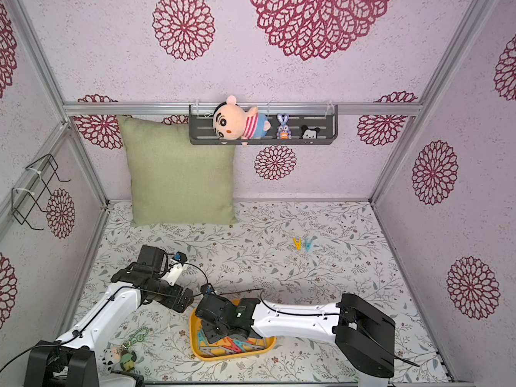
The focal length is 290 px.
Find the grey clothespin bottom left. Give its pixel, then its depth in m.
(206, 349), 0.836 m
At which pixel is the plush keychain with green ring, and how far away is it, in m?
(121, 353), 0.825 m
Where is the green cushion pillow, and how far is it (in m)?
(182, 174), 1.000 m
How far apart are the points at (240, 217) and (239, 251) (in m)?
0.171
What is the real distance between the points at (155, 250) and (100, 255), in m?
0.473
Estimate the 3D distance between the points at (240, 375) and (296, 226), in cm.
60.6
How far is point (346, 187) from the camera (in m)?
1.251
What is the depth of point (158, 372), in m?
0.810
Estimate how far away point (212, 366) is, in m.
0.819
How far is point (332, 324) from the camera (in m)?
0.482
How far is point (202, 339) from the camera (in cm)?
85.5
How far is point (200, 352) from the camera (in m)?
0.837
